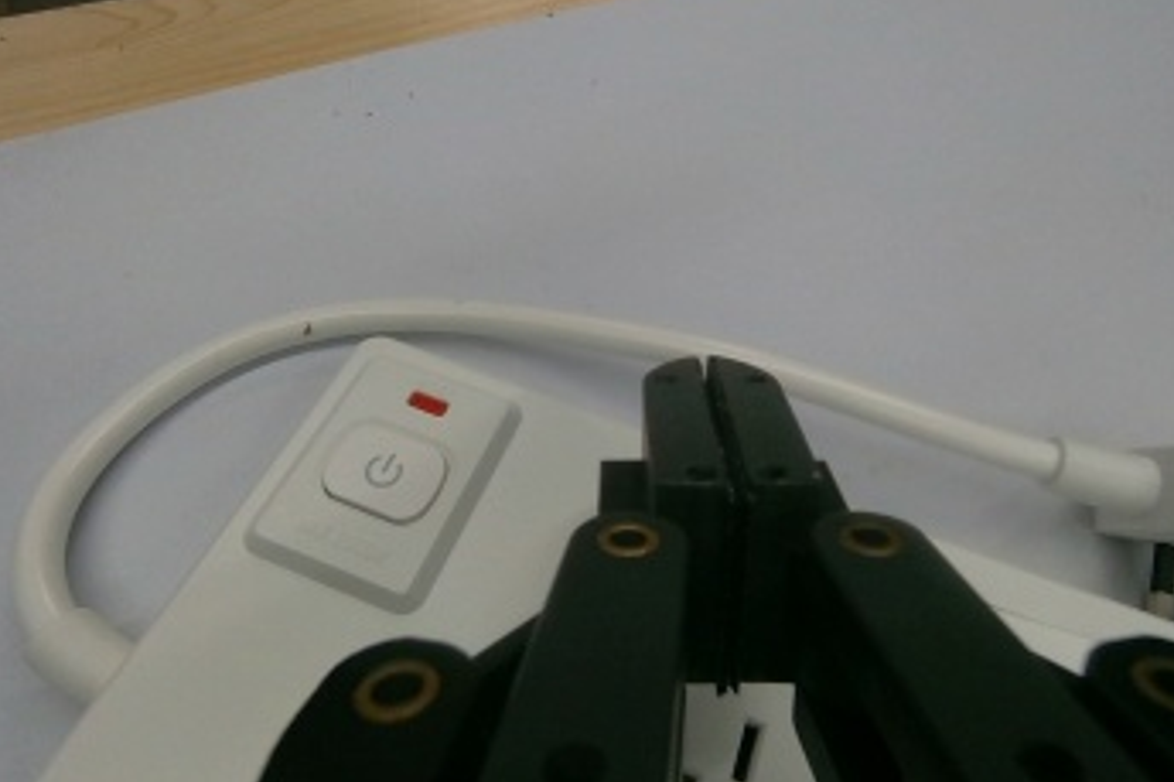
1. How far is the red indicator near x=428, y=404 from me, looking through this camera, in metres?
approx. 0.123 metres
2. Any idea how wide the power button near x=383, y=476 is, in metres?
approx. 0.018 metres
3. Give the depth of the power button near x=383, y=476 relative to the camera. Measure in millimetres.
approx. 115 millimetres
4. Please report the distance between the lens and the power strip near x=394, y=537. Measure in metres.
approx. 0.110 metres
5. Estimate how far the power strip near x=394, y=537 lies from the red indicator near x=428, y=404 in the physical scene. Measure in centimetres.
approx. 2.3 centimetres
